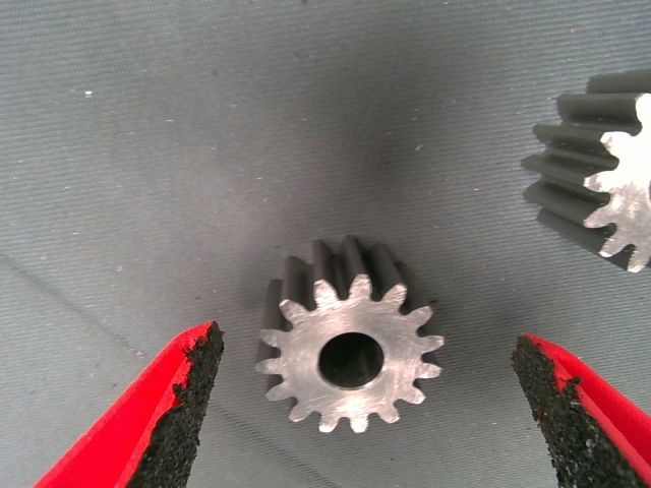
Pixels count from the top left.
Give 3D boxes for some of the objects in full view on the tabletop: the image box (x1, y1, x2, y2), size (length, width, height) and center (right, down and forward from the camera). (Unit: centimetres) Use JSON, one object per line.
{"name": "metal gear", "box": [256, 237, 443, 433], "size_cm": [3.9, 3.8, 2.5], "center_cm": [0.4, 2.1, 9.8]}

